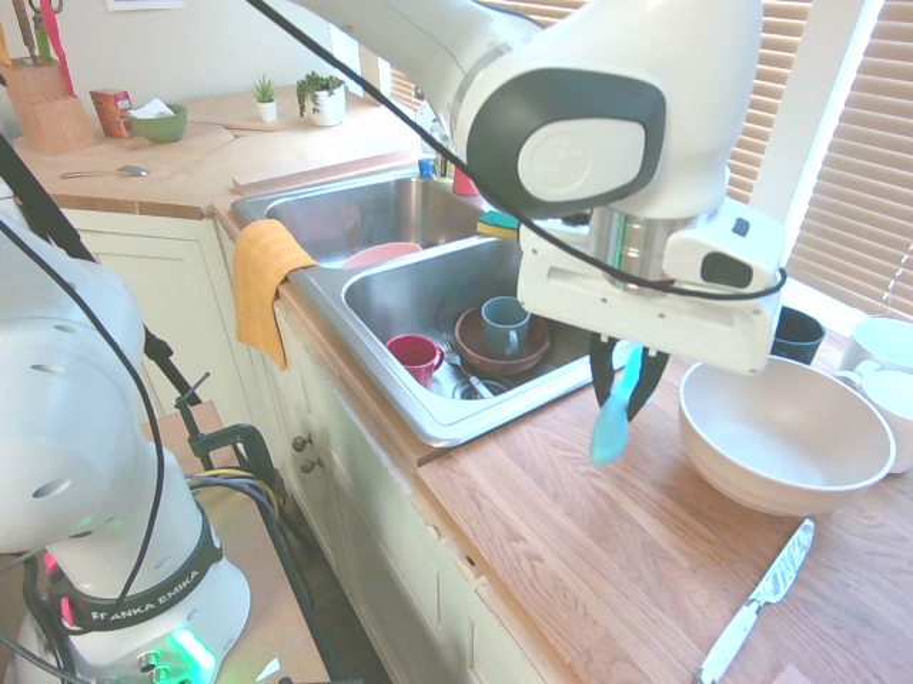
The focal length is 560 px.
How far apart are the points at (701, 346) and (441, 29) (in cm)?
28.6
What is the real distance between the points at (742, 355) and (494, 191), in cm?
22.1
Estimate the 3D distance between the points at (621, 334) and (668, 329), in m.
0.038
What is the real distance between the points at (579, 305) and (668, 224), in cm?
11.6
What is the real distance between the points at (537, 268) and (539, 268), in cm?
0.3
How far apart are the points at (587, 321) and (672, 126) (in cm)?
17.9
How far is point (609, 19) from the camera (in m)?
0.292
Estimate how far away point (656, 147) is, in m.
0.309
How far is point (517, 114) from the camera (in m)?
0.290
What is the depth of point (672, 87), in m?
0.302
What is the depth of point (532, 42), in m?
0.310
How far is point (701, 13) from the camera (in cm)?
28.3
